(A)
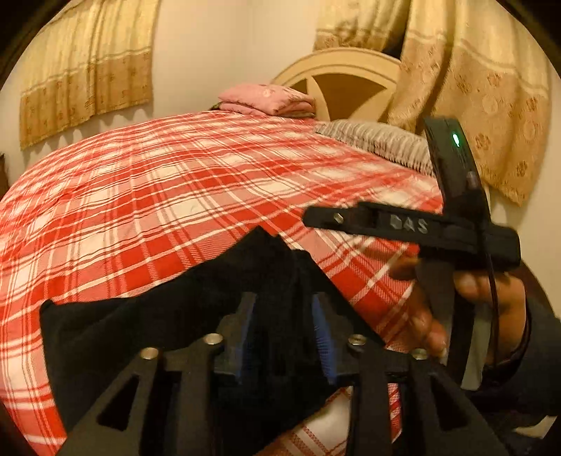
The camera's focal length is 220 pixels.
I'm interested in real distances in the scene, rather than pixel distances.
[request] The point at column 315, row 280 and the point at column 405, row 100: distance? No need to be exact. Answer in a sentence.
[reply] The Euclidean distance from the point at column 315, row 280 to the point at column 405, row 100 measures 1.01 metres.
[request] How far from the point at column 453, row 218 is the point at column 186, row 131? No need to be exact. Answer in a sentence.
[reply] In the real scene, the point at column 186, row 131 and the point at column 453, row 218 are separated by 0.90 metres, point to point.
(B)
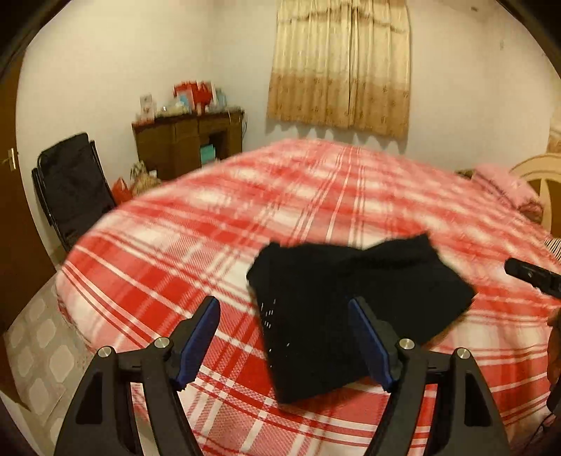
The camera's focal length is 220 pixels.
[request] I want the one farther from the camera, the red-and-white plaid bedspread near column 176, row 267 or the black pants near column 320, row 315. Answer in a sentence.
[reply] Between the black pants near column 320, row 315 and the red-and-white plaid bedspread near column 176, row 267, the one that lies farther from the camera is the red-and-white plaid bedspread.
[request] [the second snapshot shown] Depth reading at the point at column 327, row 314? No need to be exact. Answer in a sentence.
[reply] The distance from the camera to the point at column 327, row 314 is 0.20 metres.
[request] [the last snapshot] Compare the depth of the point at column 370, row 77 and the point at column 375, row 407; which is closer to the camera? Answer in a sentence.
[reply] Depth-wise, of the point at column 370, row 77 and the point at column 375, row 407, the nearer is the point at column 375, row 407.
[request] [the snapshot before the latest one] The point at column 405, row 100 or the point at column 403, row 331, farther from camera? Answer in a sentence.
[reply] Between the point at column 405, row 100 and the point at column 403, row 331, the greater distance from the camera belongs to the point at column 405, row 100.
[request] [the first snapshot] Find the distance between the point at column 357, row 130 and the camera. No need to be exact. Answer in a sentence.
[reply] The camera sees the point at column 357, row 130 at a depth of 0.76 metres.
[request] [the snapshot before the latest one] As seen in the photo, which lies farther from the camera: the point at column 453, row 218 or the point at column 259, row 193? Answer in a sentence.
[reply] Of the two, the point at column 453, row 218 and the point at column 259, row 193, the farther is the point at column 259, row 193.
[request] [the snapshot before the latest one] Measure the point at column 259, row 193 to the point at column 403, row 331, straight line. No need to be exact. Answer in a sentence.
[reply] The real-world distance between the point at column 259, row 193 and the point at column 403, row 331 is approximately 0.30 metres.
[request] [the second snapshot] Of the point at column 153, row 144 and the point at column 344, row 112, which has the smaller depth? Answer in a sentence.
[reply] Of the two, the point at column 153, row 144 and the point at column 344, row 112, the one nearest the camera is the point at column 153, row 144.
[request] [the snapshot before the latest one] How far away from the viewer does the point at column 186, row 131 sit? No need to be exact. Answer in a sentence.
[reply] In camera coordinates, the point at column 186, row 131 has a depth of 0.72 metres.
